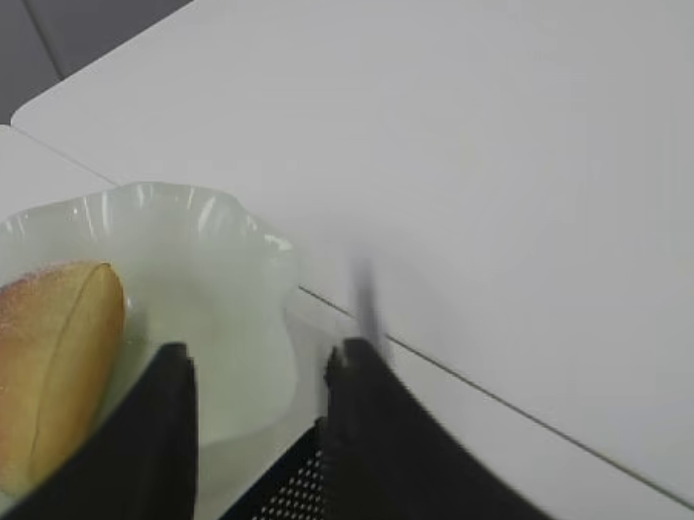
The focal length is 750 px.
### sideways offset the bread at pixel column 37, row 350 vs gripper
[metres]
0.09 m left

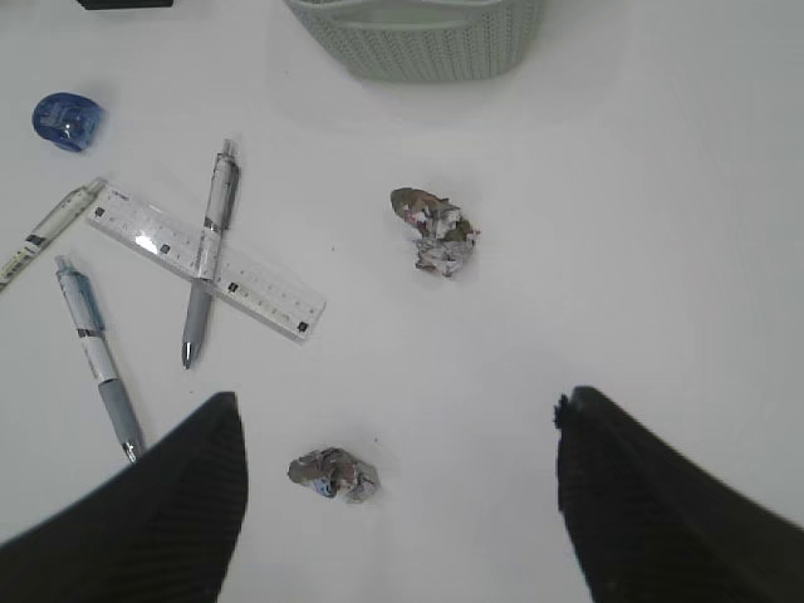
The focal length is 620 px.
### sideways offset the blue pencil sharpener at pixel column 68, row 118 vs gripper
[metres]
0.22 m left

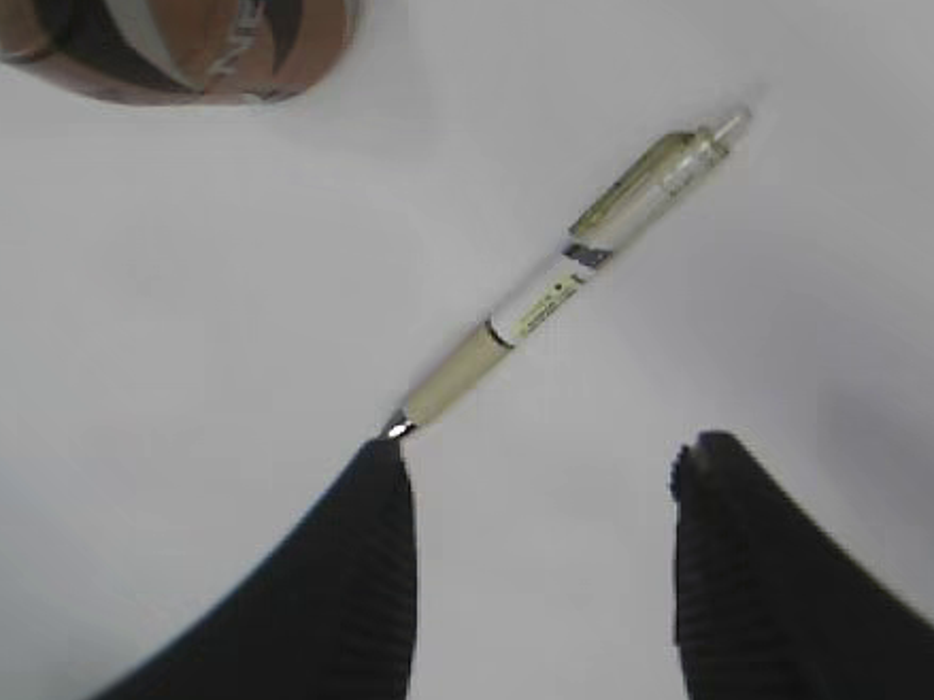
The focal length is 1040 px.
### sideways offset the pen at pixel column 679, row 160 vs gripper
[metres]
0.04 m right

